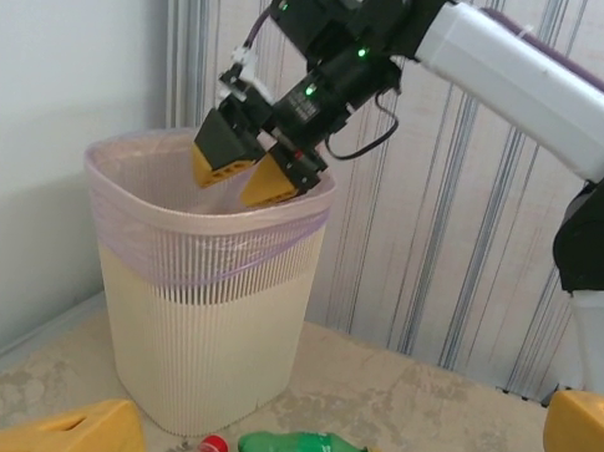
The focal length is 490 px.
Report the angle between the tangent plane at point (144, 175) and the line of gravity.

5 degrees

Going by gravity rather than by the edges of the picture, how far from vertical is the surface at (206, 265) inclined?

8 degrees

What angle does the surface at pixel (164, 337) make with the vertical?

5 degrees

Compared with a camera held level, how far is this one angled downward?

24 degrees

